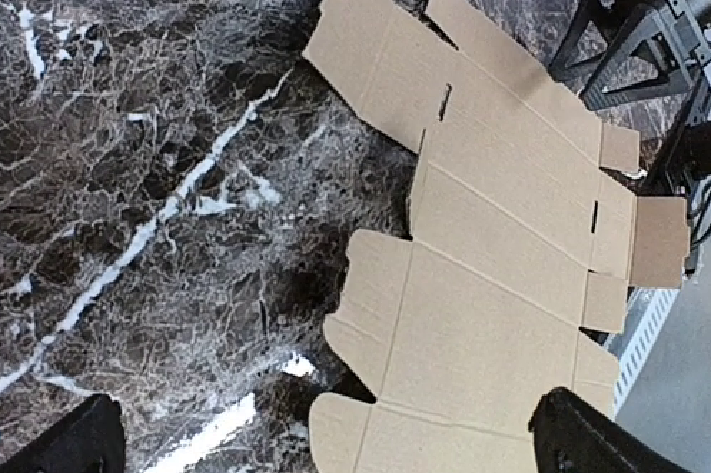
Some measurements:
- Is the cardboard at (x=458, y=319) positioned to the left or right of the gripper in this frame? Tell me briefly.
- To bring the tool in line with the cardboard at (x=458, y=319), nudge it right.
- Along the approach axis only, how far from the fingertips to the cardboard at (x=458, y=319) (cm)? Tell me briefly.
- Looking down the gripper's axis, the fingertips are behind the cardboard at (x=458, y=319) by 14.8 cm.
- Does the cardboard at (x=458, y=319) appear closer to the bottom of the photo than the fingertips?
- No.
